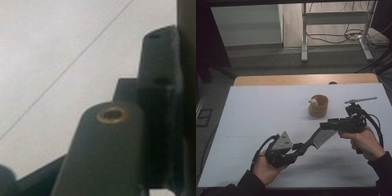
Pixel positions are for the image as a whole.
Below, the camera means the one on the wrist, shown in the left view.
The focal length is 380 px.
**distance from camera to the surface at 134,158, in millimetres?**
67 millimetres

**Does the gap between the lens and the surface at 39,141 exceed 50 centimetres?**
Nope

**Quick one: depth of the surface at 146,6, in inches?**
10.3 inches

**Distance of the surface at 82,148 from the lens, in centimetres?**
7.2 centimetres

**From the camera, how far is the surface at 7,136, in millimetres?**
220 millimetres

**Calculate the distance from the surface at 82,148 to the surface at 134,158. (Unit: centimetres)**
1.0 centimetres

